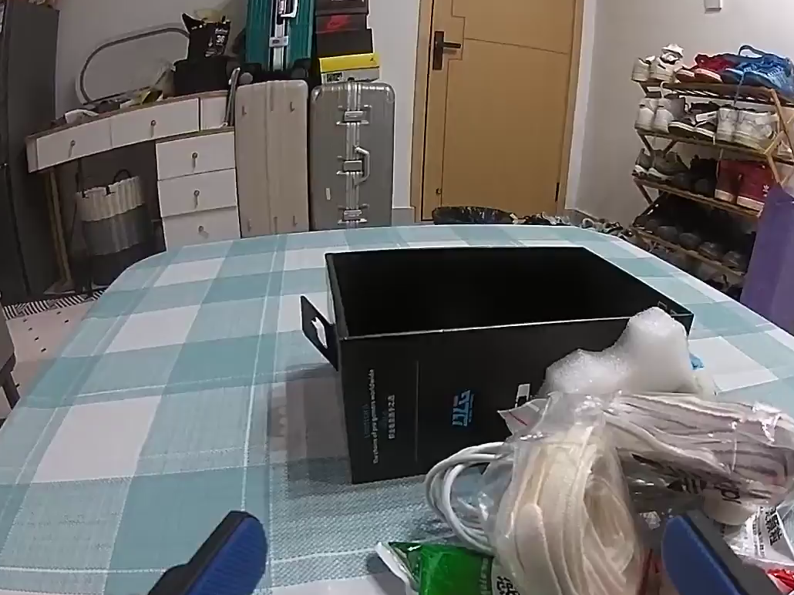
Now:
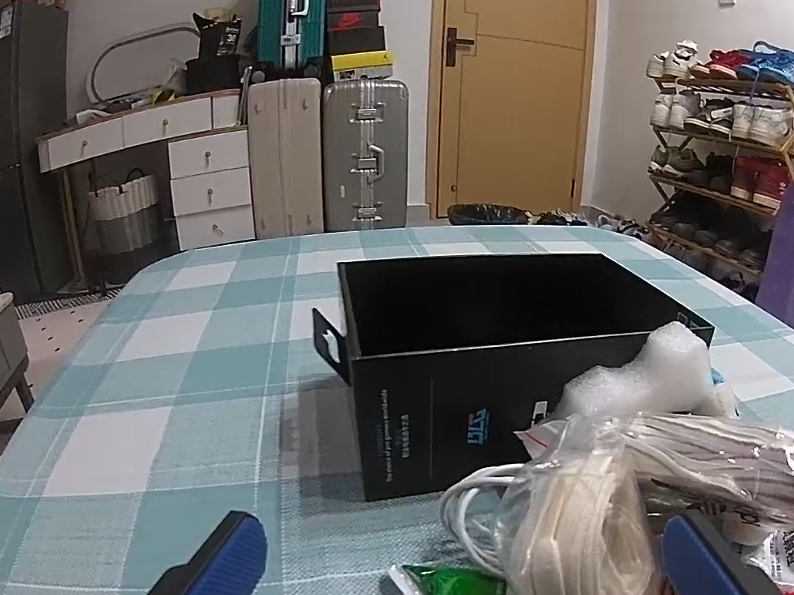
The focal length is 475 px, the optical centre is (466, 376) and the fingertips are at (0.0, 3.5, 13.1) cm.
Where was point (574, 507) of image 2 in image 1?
[555, 476]
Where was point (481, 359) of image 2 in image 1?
[465, 341]
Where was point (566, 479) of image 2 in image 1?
[547, 448]
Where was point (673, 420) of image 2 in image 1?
[652, 398]
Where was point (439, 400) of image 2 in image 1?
[423, 382]
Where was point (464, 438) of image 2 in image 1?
[449, 420]
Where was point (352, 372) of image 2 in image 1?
[340, 354]
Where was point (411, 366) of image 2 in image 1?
[396, 347]
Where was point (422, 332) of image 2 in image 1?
[408, 318]
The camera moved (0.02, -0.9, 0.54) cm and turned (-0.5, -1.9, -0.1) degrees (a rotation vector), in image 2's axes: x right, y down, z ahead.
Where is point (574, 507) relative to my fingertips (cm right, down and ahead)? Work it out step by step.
In image 1: (555, 476)
Lens distortion: too large to triangulate
Depth by eye ≈ 12.1 cm
Right of the camera ≈ 2.9 cm
Down from the camera ≈ 3.5 cm
From the fingertips = (right, down, depth) - fingertips = (2.9, 3.5, 12.1) - (0.0, 3.5, 13.1) = (2.9, 0.0, -1.0) cm
Is that point where the fingertips would close? maybe
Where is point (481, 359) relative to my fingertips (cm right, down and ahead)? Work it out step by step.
In image 1: (465, 341)
Lens distortion: small
Corrected for the turn = (465, 341) rotated by (0.5, 1.9, 0.1) degrees = (481, 337)
Disparity in y = 337 - 359 = -22 px
Pixels from centre = 337 - 376 = -39 px
Depth = (focal length * move down - pixels from centre * move ahead) / disparity = (475 * (-0.9) - (-39) * 0.54) / (-22) = (-427.5 - (-21.06)) / (-22) = -406.44 / (-22) = 18.5 cm
Right of the camera = (x - centre x) * depth / focal length = (481 - 466) * 18.5 / 475 = 0.6 cm
Down from the camera = (y - centre y) * depth / focal length = (359 - 376) * 18.5 / 475 = -0.7 cm
From the fingertips = (right, down, depth) - fingertips = (0.6, -0.7, 18.5) - (0.0, 3.5, 13.1) = (0.6, -4.2, 5.4) cm
Is that point where the fingertips would close? no
